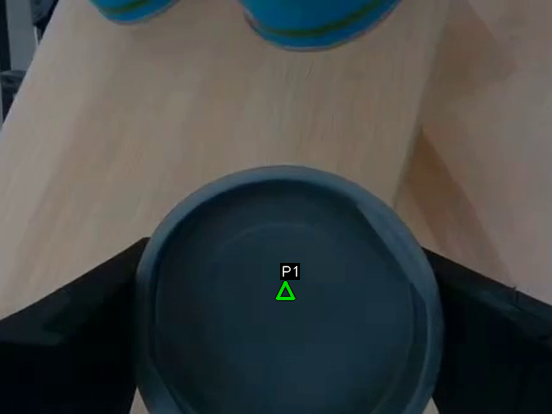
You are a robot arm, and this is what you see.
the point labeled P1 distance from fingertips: 2.5 centimetres
